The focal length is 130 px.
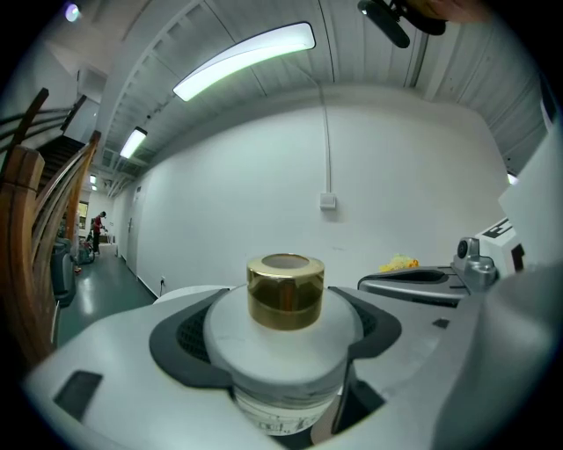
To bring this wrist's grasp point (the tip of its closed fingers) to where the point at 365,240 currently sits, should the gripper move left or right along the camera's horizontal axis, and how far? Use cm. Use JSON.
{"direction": "right", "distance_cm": 46.9}

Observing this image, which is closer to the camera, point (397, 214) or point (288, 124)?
point (397, 214)

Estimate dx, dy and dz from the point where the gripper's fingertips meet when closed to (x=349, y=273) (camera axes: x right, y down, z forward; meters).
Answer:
(0.380, 0.226, 0.574)

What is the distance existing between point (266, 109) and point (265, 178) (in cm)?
80.1

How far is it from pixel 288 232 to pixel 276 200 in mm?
229

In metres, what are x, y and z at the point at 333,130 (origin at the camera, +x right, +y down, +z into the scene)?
(0.381, -0.690, 0.812)

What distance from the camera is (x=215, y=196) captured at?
1074 mm

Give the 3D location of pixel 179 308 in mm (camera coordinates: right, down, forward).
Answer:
(-65, 54, 64)

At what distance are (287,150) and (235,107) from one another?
1068 mm

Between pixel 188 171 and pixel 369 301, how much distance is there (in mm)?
1784

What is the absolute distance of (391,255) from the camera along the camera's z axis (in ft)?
2.041

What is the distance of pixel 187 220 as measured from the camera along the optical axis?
3.843ft

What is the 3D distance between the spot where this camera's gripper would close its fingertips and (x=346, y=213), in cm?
73.4

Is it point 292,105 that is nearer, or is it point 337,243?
point 337,243

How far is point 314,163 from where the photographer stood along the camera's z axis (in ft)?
2.717

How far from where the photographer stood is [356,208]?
0.715 m

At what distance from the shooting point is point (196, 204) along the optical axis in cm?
115.2

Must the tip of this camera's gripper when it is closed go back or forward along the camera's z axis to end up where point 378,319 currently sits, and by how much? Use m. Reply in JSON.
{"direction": "back", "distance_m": 0.057}

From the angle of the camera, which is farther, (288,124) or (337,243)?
(288,124)

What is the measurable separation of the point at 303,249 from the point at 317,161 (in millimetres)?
586

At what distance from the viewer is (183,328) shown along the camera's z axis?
5.2 cm

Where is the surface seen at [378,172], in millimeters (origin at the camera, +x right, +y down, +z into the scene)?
(607, -327, 691)

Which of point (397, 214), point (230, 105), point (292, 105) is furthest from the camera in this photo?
point (230, 105)

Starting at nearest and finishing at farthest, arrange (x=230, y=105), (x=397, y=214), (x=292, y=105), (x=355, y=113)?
1. (x=397, y=214)
2. (x=355, y=113)
3. (x=292, y=105)
4. (x=230, y=105)

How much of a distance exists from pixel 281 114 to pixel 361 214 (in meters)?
1.065

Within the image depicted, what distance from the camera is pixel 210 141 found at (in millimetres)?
1236

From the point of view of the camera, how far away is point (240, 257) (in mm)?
919
